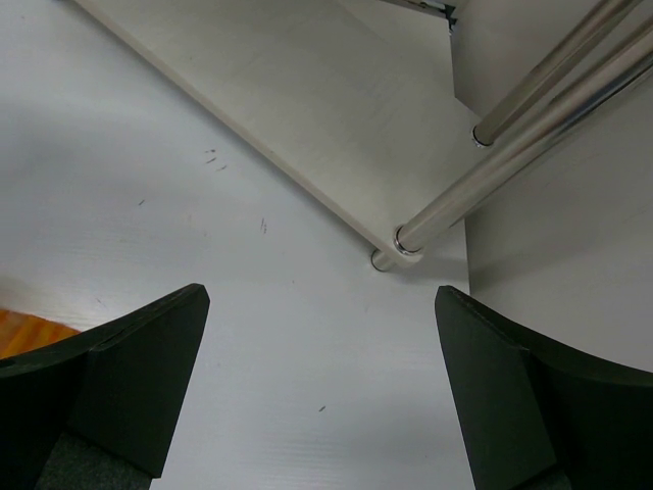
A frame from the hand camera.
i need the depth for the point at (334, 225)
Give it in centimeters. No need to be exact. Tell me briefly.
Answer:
42 centimeters, roughly.
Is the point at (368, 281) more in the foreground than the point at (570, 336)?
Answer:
no
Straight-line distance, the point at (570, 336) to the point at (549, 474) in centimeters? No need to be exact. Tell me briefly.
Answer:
The distance is about 32 centimeters.
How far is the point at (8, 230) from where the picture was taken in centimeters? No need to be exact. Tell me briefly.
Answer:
About 34 centimeters.
